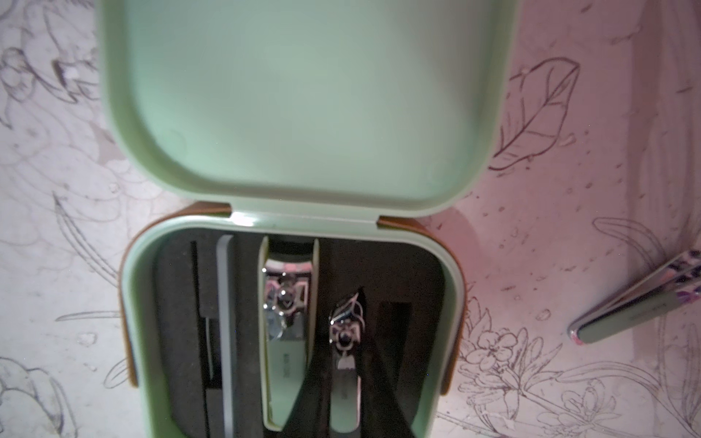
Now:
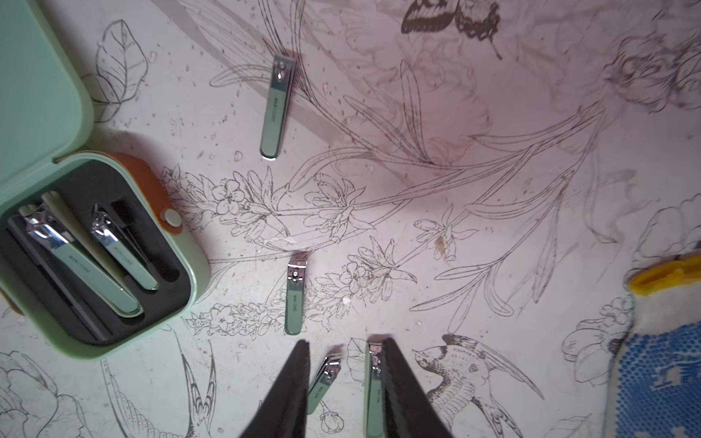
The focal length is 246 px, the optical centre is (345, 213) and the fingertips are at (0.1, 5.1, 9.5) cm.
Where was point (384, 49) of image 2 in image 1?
out of view
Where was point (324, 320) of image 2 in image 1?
out of view
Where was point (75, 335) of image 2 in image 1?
[179, 421]
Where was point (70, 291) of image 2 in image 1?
[232, 372]
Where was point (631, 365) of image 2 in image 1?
out of view
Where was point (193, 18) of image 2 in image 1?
[651, 135]
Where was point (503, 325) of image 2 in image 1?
out of view
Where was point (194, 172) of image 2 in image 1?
[482, 302]
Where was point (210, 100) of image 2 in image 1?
[575, 239]
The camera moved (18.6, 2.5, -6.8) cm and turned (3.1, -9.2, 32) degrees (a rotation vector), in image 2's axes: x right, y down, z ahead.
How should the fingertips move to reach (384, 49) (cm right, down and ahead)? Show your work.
In image 1: out of view, so can't triangulate
Depth ≈ 15.3 cm
Right of the camera ≈ 2.4 cm
Down from the camera ≈ -9.5 cm
Offset = (right, down, depth) − fingertips = (2.4, -9.5, 15.3) − (0.1, 5.1, 9.5) = (2.3, -14.6, 5.8) cm
Is that point where the fingertips would close? no
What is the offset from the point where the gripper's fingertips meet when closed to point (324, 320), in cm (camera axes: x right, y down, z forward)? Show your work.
In image 1: out of view, so can't triangulate
Depth ≈ 18.6 cm
Right of the camera ≈ -1.6 cm
Down from the camera ≈ 7.5 cm
Offset = (right, down, depth) − fingertips = (-1.6, 7.5, 18.6) − (0.1, 5.1, 9.5) = (-1.7, 2.4, 9.1) cm
Is that point where the fingertips would close? no
